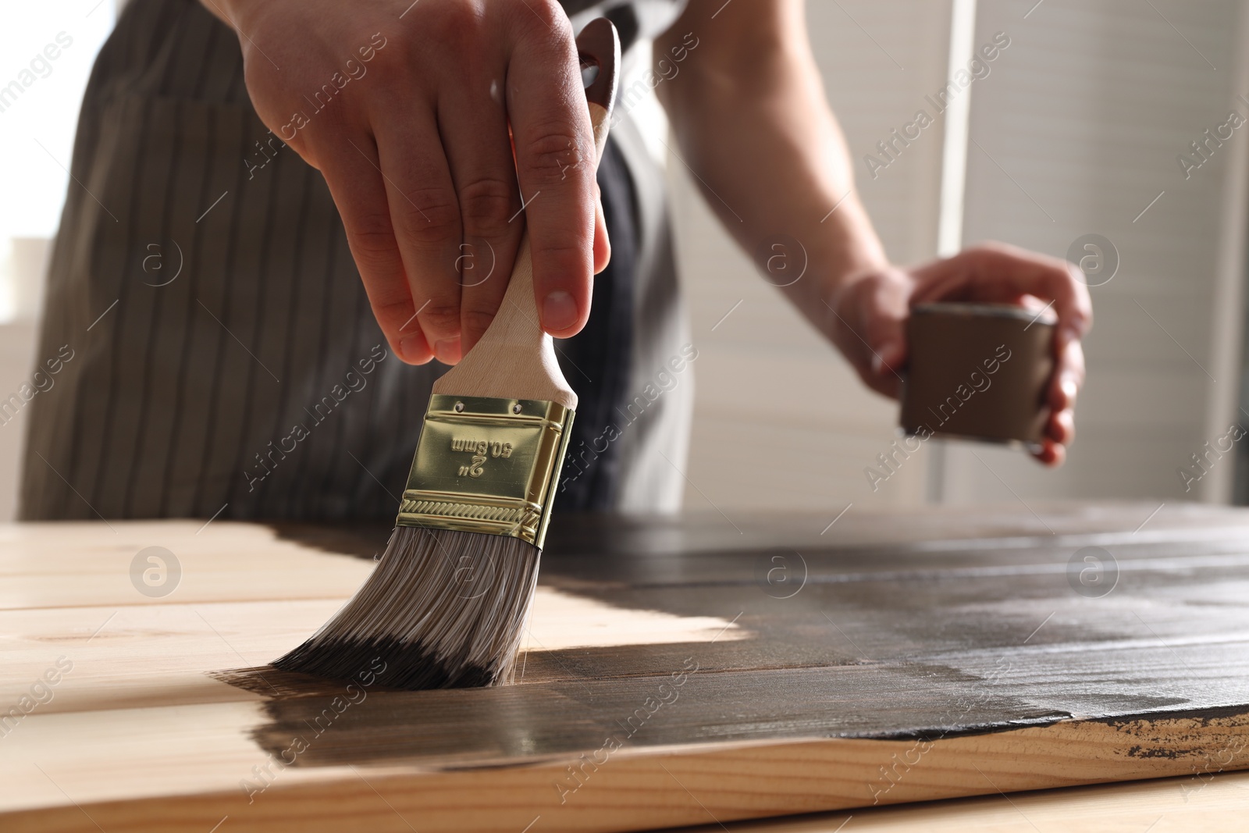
Question: Jaw opening for the stain can? Reply in plain English.
Answer: Probably around 2.8 inches.

Question: What's the biggest dimension of the wooden brush handle? Reply in plain English.
Answer: It comes to about 5.2 inches.

Question: The brush bristle is how far from the camera? Reply in plain English.
Answer: I'd estimate 23.0 inches.

Question: Measure the width of the brass metal ferrule from the image. Reply in plain English.
Answer: 2.2 inches, roughly.

